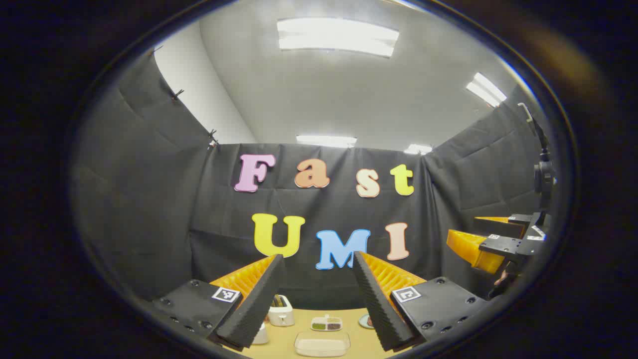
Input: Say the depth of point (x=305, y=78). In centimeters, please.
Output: It's roughly 196 centimeters from the lens.
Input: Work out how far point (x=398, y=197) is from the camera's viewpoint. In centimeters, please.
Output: I'd estimate 108 centimeters.
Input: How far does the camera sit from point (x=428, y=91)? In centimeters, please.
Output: Roughly 163 centimeters from the viewpoint.
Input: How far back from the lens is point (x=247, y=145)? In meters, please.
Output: It's roughly 1.29 meters from the lens.
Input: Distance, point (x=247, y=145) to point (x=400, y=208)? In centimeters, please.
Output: Around 139 centimeters.
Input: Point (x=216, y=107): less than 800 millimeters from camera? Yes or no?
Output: no
